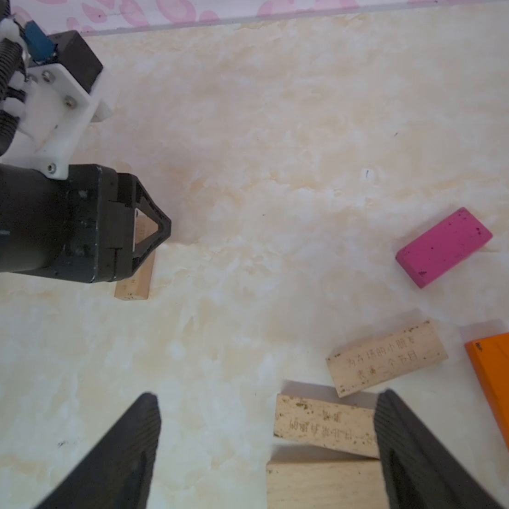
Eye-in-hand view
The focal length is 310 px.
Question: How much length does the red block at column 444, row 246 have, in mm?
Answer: It's about 63 mm long.

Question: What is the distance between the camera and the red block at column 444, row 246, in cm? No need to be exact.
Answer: Somewhere near 23 cm.

